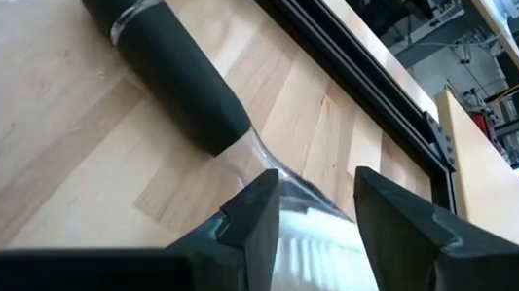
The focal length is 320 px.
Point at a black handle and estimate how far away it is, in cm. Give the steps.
Location: (166, 74)
Opposite edges: (137, 74), (189, 35)
Size in pixels = sqrt((189 - 137)^2 + (74 - 35)^2) = 65 px
Real size ≈ 3.5 cm
Distance from the camera = focal length * real size / size in pixels = 320 * 3.5 / 65 = 17.2 cm
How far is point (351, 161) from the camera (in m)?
0.281
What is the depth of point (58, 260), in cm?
3.4
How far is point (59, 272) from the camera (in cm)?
3.4
